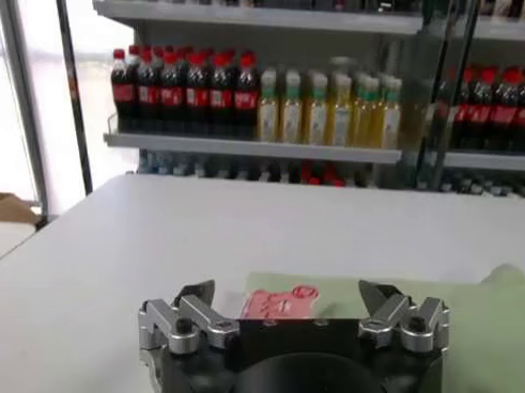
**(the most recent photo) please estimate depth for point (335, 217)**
Measured from the camera, point (335, 217) is 0.45 m away.

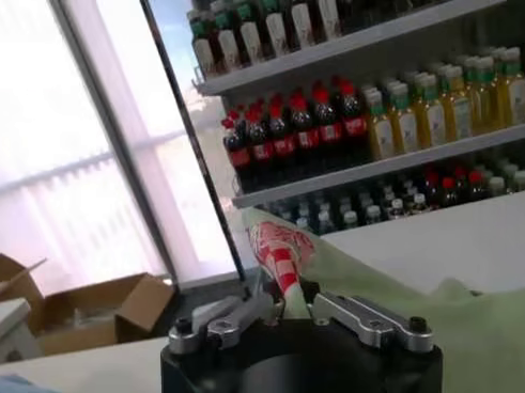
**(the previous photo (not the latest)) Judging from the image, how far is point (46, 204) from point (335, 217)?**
The distance separating point (46, 204) and point (335, 217) is roughly 1.94 m.

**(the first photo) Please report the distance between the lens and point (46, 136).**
In camera coordinates, point (46, 136) has a depth of 1.78 m.

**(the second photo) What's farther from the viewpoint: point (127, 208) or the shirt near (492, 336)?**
Given point (127, 208) and the shirt near (492, 336), the farther one from the lens is point (127, 208).

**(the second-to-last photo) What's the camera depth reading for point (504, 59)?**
By my estimate, point (504, 59) is 1.25 m from the camera.

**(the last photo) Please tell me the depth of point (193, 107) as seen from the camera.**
From where the picture was taken, point (193, 107) is about 1.64 m away.

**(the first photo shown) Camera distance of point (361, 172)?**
The camera is separated from point (361, 172) by 1.29 m.

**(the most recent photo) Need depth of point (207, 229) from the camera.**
Looking through the camera, point (207, 229) is about 1.92 m away.

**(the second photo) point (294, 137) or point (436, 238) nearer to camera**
Looking at point (294, 137) and point (436, 238), the camera sits closer to point (436, 238).

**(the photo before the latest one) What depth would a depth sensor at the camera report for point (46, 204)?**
Point (46, 204) sits 1.92 m from the camera.

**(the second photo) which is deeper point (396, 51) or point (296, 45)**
Looking at point (396, 51) and point (296, 45), the one further back is point (396, 51).

